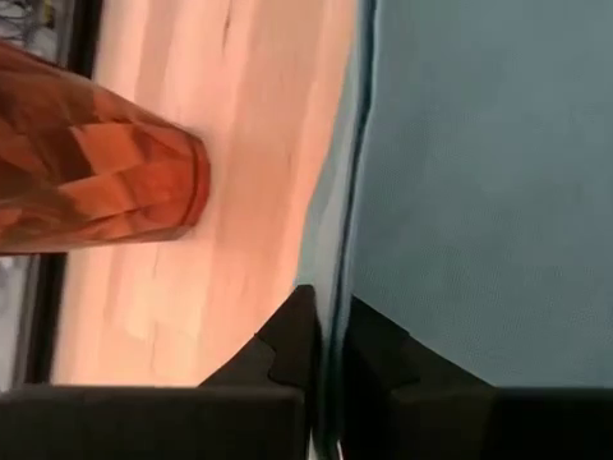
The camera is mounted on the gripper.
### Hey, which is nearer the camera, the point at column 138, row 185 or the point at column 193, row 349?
The point at column 138, row 185

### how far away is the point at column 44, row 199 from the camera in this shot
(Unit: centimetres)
Roughly 14.4 cm

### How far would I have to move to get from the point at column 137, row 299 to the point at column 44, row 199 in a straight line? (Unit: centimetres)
Roughly 11.1 cm

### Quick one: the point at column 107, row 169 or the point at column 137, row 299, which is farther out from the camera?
The point at column 137, row 299

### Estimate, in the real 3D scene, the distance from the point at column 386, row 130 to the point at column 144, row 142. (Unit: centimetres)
Roughly 10.4 cm

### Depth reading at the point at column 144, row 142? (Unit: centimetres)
Roughly 18.0 cm

